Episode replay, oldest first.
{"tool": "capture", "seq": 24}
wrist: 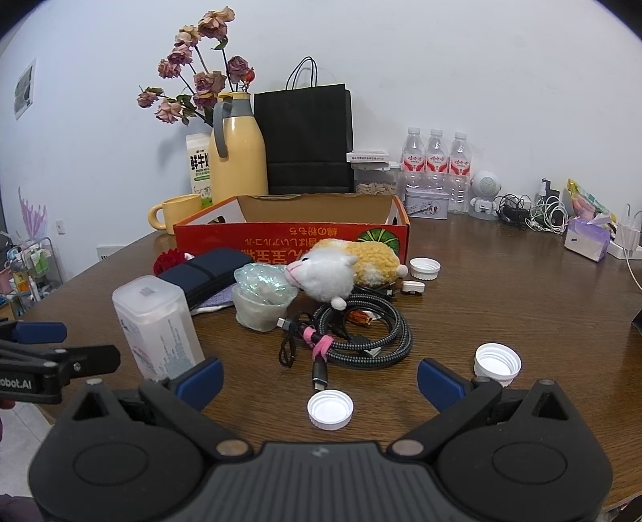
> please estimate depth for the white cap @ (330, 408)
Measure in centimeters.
About 18.7 cm
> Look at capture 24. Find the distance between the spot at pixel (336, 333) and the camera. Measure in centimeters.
About 26.8 cm
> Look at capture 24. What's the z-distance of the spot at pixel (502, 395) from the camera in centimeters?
About 7.9 cm
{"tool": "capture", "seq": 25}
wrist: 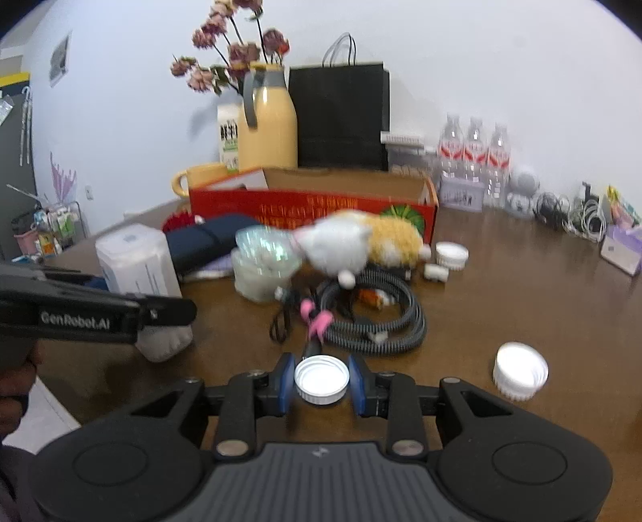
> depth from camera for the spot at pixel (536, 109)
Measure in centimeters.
About 51.1 cm
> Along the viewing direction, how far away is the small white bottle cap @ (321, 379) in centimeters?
About 12.7 cm
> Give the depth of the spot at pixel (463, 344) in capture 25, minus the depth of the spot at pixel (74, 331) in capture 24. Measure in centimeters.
-6.8 cm
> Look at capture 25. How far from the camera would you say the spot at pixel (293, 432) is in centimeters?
About 14.8 cm
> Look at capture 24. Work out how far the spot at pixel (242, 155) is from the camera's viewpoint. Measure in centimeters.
About 59.2 cm
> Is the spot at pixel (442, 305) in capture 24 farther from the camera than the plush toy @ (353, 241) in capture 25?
Yes
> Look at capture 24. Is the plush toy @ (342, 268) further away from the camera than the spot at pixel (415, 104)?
No
